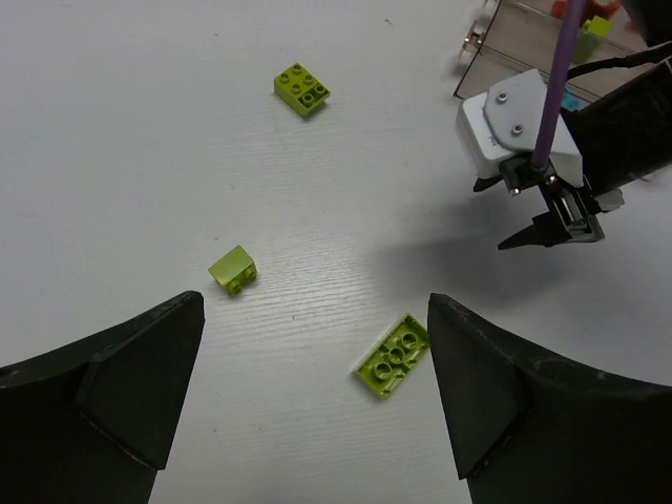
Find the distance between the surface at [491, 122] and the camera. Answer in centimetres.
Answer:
Roughly 21.3cm.
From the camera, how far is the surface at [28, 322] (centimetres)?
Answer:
Somewhere near 32.7cm.
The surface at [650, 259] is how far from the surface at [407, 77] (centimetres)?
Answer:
That's roughly 30.0cm.
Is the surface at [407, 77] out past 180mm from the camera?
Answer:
Yes
